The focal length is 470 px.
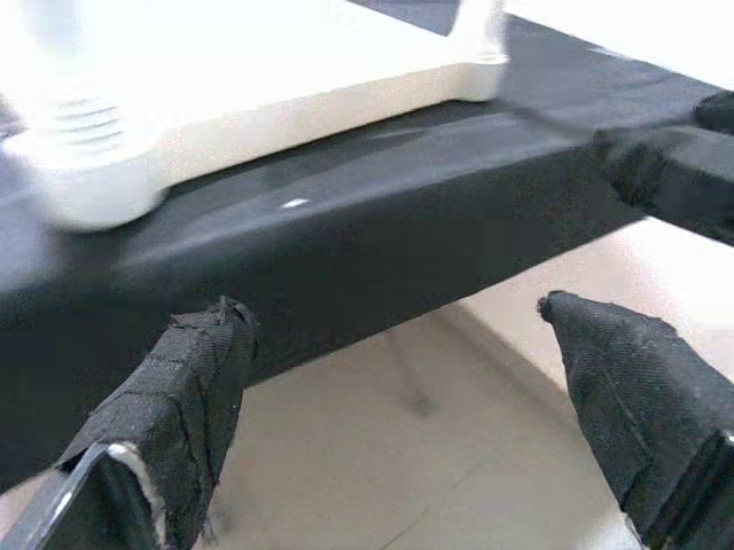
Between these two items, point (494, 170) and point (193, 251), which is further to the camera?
point (494, 170)

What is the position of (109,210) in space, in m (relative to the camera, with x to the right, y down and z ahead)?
(-0.125, -0.032, 0.224)

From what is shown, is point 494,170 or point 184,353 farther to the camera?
point 494,170

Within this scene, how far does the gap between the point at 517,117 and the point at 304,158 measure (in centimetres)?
19.6

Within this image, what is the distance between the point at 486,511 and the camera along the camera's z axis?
33.02 inches

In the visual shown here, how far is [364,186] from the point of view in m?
0.282

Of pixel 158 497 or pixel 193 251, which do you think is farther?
pixel 193 251

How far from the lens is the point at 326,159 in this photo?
301 mm

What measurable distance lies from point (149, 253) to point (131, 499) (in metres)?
0.182

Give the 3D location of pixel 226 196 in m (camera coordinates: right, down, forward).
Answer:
(-0.079, -0.044, 0.260)

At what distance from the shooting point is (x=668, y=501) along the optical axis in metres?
0.065

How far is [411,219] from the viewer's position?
0.955 ft

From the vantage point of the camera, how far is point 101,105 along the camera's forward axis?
0.204 meters

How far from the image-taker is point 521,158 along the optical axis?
1.065ft

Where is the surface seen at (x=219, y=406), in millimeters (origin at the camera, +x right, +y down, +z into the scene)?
(-25, 23, 80)

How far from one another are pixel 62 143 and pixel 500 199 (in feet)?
0.848

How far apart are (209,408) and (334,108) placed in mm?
267

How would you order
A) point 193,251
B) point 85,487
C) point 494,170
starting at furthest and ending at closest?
point 494,170 > point 193,251 > point 85,487

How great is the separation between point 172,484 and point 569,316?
0.258 feet

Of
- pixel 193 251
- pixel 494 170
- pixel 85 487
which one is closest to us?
pixel 85 487

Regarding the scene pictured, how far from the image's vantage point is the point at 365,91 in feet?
1.051

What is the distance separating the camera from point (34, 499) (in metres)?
0.055
